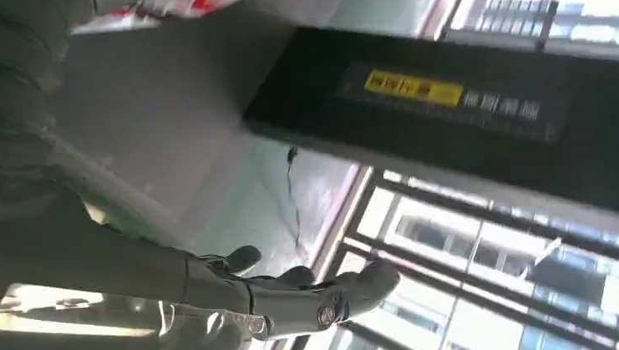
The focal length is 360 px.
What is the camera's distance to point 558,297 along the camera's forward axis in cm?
239.7

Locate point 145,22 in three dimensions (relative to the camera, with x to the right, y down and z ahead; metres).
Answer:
(-0.127, -0.118, 0.279)

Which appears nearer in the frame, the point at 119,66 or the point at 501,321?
the point at 119,66

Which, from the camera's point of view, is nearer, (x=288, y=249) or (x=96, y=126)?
(x=96, y=126)

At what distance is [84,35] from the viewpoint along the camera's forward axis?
24.3 centimetres

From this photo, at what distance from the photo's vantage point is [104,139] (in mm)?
277

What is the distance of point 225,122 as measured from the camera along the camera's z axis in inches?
15.53

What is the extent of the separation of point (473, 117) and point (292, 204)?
14.92 inches

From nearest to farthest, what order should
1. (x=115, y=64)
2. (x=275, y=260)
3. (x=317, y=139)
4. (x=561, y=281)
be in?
(x=115, y=64)
(x=317, y=139)
(x=275, y=260)
(x=561, y=281)

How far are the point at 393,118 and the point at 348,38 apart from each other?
0.442 ft

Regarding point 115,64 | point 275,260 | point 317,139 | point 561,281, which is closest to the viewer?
point 115,64

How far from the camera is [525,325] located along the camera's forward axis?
238.4 cm

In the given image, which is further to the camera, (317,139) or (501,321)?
(501,321)

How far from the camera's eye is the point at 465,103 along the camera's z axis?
0.36 meters

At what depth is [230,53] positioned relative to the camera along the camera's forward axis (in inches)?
14.59

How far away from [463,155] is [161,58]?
0.28 meters

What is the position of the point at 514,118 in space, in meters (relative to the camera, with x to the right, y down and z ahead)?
(0.192, -0.053, 0.340)

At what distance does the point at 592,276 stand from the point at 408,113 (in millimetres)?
2766

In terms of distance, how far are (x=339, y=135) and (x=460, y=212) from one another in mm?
2670

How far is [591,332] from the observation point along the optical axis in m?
2.24

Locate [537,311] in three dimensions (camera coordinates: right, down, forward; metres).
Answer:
(1.519, 0.907, 2.391)

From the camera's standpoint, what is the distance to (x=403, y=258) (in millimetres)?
2808

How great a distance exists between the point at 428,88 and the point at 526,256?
2668 mm
